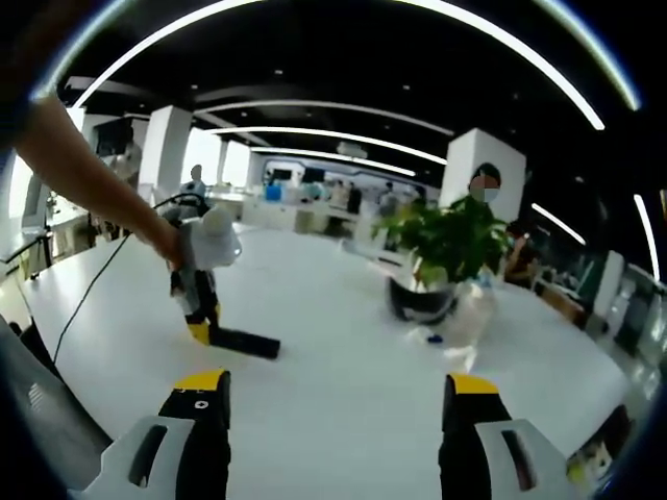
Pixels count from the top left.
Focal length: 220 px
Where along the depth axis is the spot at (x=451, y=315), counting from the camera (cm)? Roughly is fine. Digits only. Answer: 44
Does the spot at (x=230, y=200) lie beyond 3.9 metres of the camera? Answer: no
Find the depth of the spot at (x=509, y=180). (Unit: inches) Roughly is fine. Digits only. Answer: 83
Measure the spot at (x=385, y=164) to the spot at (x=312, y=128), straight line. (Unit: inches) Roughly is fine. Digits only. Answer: 73
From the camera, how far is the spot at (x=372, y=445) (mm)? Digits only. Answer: 190
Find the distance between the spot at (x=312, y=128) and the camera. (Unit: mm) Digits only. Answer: 4187
